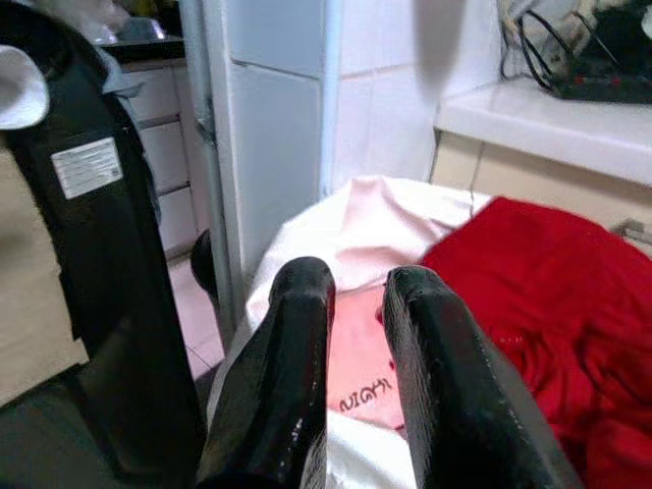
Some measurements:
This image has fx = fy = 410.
How far does the camera sit from the surface at (394, 185)? Tell me briefly.
Answer: That's 403 millimetres.
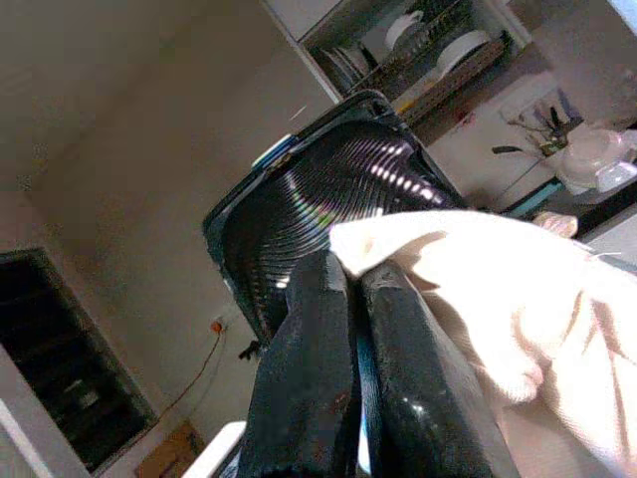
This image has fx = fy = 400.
How far does the camera sit from the surface at (525, 416)? Tell me briefly.
Answer: That's 87 millimetres.
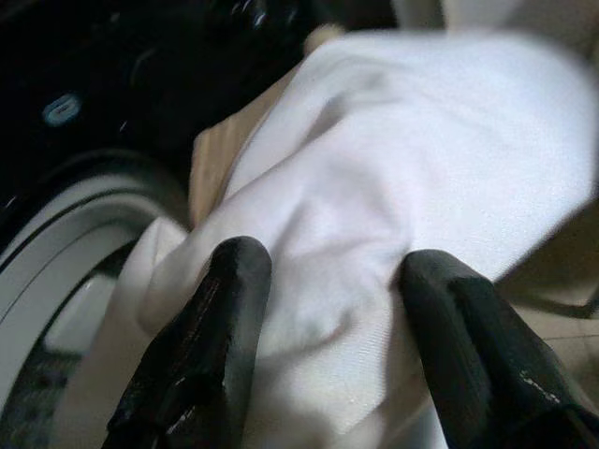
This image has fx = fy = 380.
How far does the camera sit from the surface at (500, 272)? Tell me briefly.
Answer: That's 110 millimetres.
